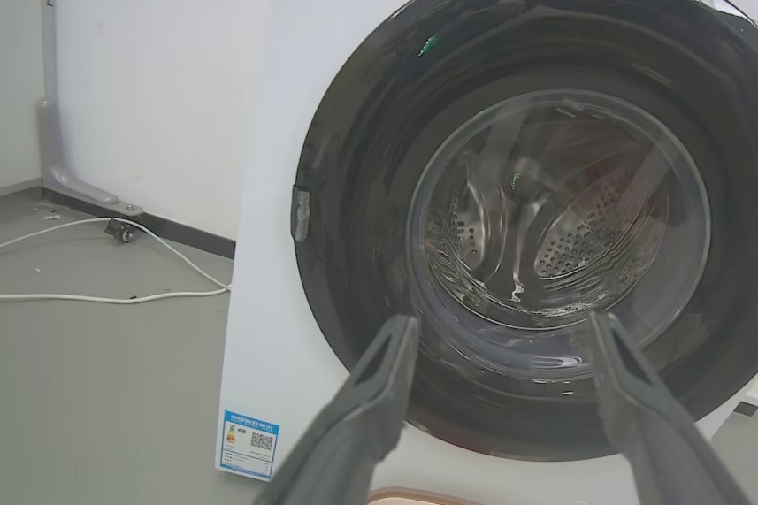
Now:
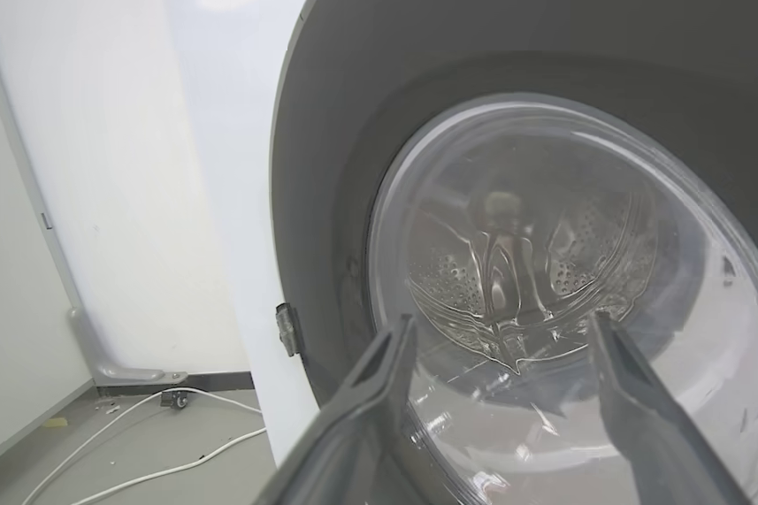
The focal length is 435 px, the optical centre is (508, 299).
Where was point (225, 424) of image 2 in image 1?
[167, 274]
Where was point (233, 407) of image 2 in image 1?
[181, 261]
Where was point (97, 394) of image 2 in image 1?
[40, 196]
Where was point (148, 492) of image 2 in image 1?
[67, 312]
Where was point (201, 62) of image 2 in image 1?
out of view
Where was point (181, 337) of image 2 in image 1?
[150, 171]
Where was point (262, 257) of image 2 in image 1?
[294, 130]
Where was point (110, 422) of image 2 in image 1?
[45, 228]
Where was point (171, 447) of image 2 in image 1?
[103, 277]
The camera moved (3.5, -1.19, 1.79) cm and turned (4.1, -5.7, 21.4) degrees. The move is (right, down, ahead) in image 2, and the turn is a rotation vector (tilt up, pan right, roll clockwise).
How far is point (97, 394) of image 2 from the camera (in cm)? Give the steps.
Same point in image 1: (40, 196)
Lens distortion: too large to triangulate
Depth by eye ≈ 105.8 cm
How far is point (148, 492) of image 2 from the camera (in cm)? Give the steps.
Same point in image 1: (67, 312)
Lens distortion: too large to triangulate
Depth by eye ≈ 80.0 cm
